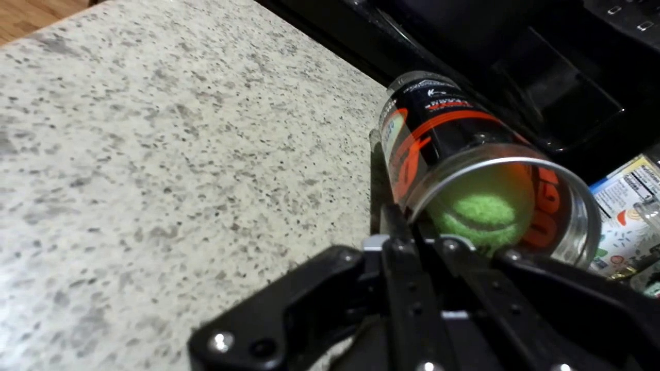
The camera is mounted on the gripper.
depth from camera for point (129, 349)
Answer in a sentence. Its depth is about 12.5cm.
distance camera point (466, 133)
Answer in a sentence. Its depth is about 17.0cm.
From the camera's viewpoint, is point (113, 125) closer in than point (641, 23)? Yes
